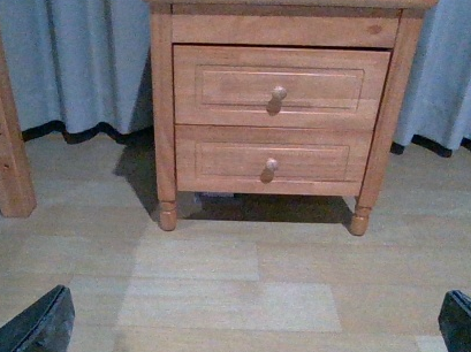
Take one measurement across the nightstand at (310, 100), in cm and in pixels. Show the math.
True size ≈ 44.1 cm
Endpoints: (153, 96), (401, 103)
Size in the image = √((401 - 153)² + (103 - 96)²) = 248 px
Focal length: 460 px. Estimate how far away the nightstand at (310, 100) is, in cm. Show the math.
Distance = focal length × true size / size in the image = 460 × 44.1 / 248 = 81.8 cm
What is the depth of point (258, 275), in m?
0.881
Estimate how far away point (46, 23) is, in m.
1.137
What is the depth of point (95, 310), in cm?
79.4
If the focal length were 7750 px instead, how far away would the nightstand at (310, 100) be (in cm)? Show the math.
Distance = focal length × true size / size in the image = 7750 × 44.1 / 248 = 1378.1 cm
